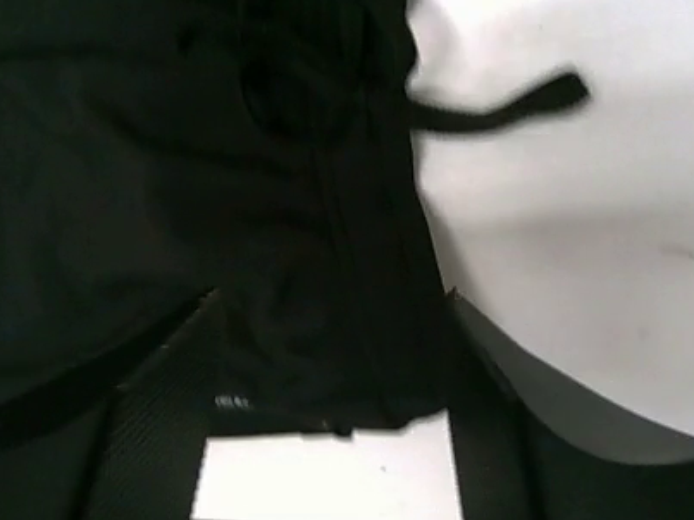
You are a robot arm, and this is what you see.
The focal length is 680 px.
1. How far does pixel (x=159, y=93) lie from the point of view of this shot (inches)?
It's about 9.4 inches away.
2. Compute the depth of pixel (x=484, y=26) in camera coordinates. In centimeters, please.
Roughly 22.2 centimeters from the viewpoint.
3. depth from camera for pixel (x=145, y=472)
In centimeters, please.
Depth: 10.0 centimeters.
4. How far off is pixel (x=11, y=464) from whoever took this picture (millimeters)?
Close to 62 millimeters.
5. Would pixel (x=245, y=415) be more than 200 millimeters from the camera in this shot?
Yes
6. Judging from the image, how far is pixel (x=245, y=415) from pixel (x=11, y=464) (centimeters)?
The distance is about 26.3 centimeters.
